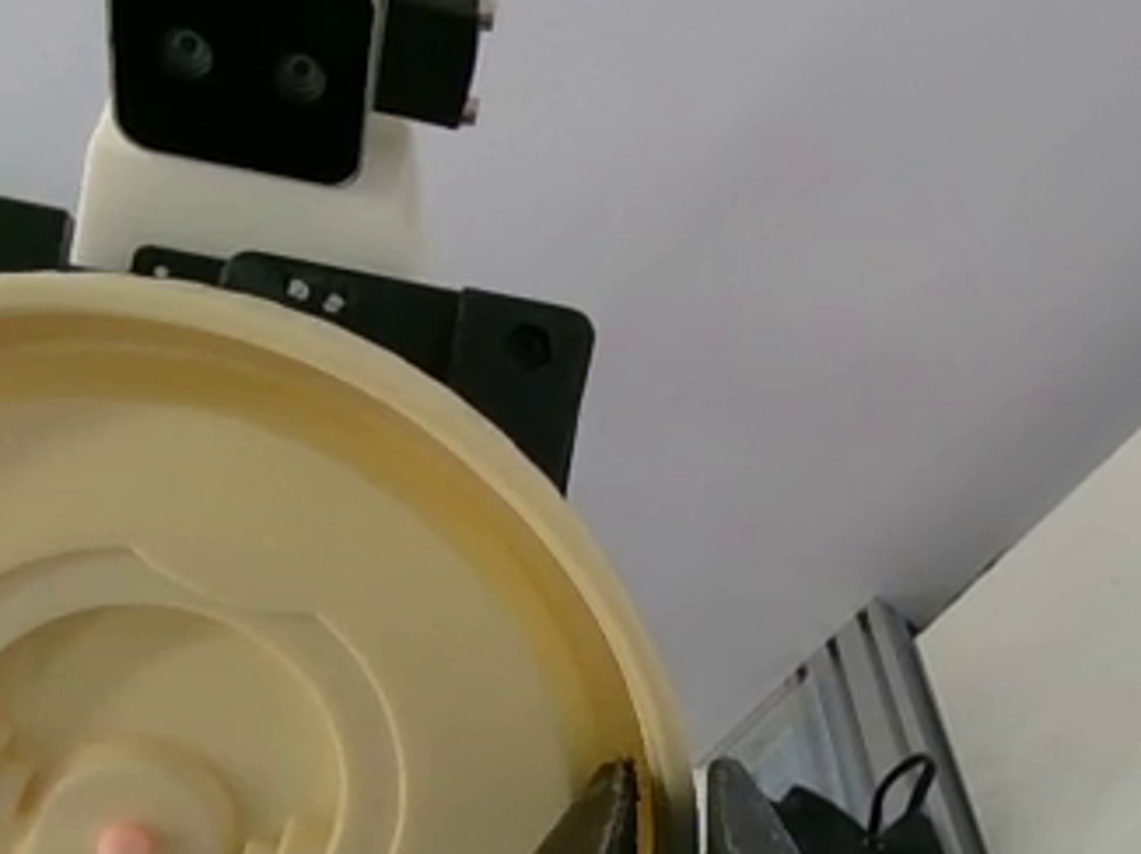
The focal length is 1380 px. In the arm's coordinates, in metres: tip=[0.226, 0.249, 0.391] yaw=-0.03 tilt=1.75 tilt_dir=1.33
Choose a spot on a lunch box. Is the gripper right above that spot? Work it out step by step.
Lunch box: at (106, 491)
Going straight down, the gripper lands at: (665, 775)
Error right in the picture: about -0.014 m
Error up in the picture: about 0.008 m
Picture right, in the arm's axes = (cos(yaw), sin(yaw)) = (cos(-0.03), sin(-0.03)) = (1.000, -0.030)
Picture up, in the arm's axes = (-sin(yaw), cos(yaw)) = (0.030, 1.000)
Move = error right * picture right + error up * picture up = -0.014 * (1.000, -0.030) + 0.008 * (0.030, 1.000) = (-0.014, 0.008) m
Target = tip + move = (0.226, 0.249) + (-0.014, 0.008) = (0.212, 0.257) m
Distance to move = sqrt((-0.014)^2 + 0.008^2) = 0.016 m
Lined up (within 0.02 m)? 0.016 < 0.02, so yes
